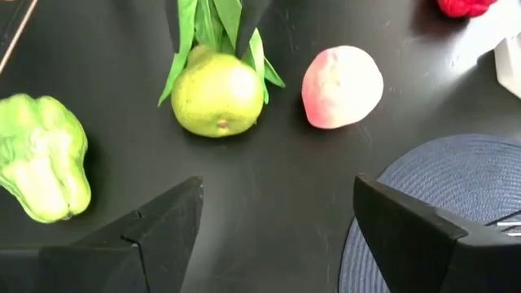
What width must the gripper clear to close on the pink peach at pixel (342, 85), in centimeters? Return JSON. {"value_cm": 8}
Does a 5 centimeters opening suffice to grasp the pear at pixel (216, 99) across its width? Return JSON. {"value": false}
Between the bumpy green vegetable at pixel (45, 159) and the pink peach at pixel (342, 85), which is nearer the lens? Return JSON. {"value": "bumpy green vegetable"}
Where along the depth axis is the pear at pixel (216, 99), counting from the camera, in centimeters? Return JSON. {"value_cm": 21}
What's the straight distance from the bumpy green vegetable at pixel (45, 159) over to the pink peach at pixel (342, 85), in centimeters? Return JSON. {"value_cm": 24}
